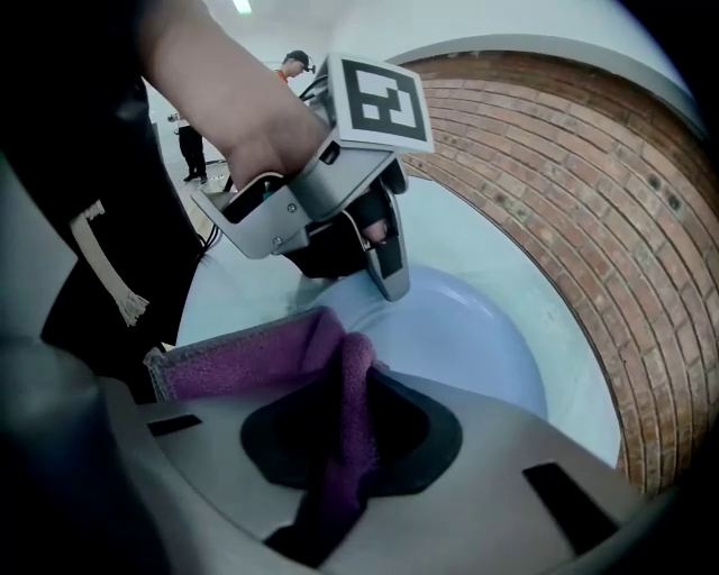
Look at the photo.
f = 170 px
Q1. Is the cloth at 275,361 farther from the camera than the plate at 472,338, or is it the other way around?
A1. The plate lies farther out.

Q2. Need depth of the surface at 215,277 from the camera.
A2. I'd estimate 157 millimeters.

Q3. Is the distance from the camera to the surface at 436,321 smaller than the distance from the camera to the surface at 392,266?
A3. no

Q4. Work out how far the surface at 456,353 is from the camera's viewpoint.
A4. I'd say 147 millimeters.

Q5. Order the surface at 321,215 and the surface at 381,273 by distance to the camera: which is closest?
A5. The surface at 321,215 is closer.

